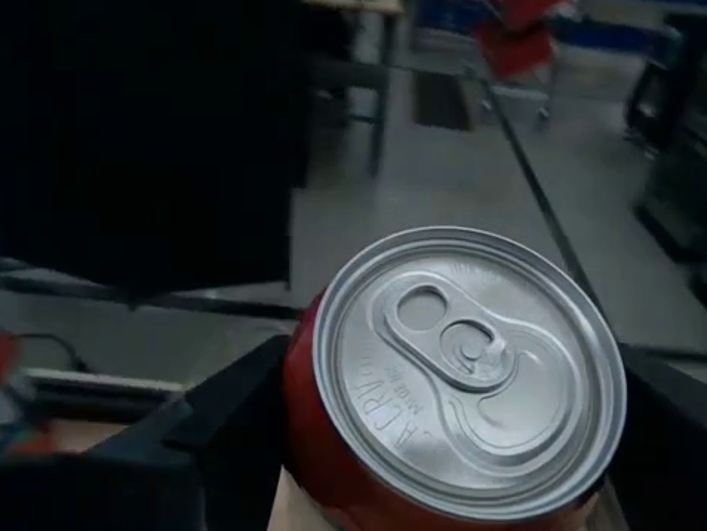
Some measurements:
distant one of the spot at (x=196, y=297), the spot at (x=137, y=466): the spot at (x=196, y=297)
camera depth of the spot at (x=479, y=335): 0.09 m
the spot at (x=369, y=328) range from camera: 0.09 m
